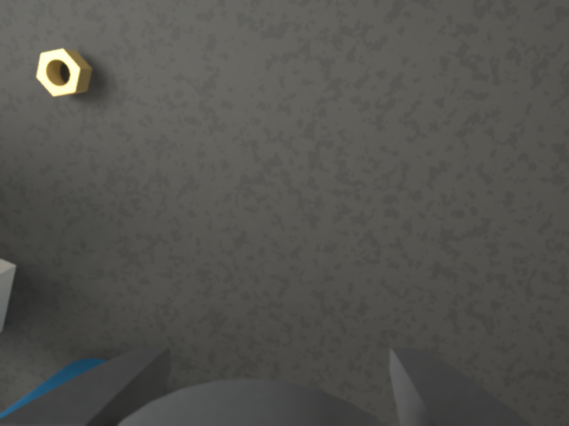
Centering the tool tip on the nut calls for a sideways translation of 11.4 centimeters left.
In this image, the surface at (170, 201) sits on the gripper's left.
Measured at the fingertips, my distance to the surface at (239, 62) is 13.4 centimeters.
